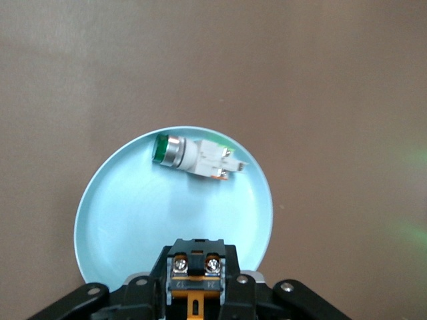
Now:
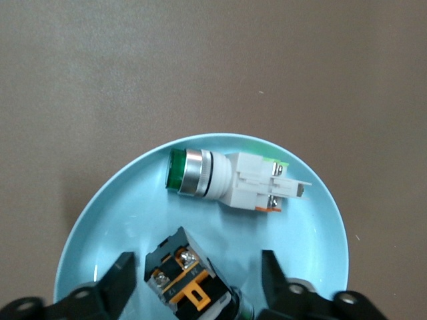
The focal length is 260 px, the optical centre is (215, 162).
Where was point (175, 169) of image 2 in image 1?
[160, 148]
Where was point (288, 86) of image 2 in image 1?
[240, 97]
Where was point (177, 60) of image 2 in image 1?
[164, 73]
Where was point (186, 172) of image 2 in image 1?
[167, 150]
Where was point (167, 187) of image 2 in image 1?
[153, 159]
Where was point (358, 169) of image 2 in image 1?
[284, 158]
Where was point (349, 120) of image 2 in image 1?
[281, 124]
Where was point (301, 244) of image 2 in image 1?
[242, 207]
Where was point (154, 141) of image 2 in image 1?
[145, 128]
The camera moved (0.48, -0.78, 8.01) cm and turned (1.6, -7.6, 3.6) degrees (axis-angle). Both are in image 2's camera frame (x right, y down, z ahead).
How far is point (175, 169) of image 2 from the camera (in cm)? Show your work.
In image 1: (160, 148)
Lens distortion: small
With the camera's turn undone = (160, 148) rotated by (-1.6, 7.6, -3.6) degrees = (195, 158)
Disparity in x = 195 - 175 = 20 px
Pixels from centre = 195 - 215 = -20 px
Depth = (focal length * move right - pixels from centre * move ahead) / disparity = (260 * 0.48 - (-20) * 8.01) / 20 = (124.8 - (-160.2)) / 20 = 285 / 20 = 14.2 cm
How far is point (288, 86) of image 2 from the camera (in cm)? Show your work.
In image 1: (240, 97)
Lens distortion: small
With the camera's turn undone = (240, 97) rotated by (-1.6, 7.6, -3.6) degrees = (271, 101)
Disparity in x = 271 - 288 = -17 px
Pixels from centre = 271 - 215 = 56 px
Depth = (focal length * move right - pixels from centre * move ahead) / disparity = (260 * 0.48 - 56 * 8.01) / (-17) = (124.8 - 448.56) / (-17) = -323.76 / (-17) = 19.0 cm
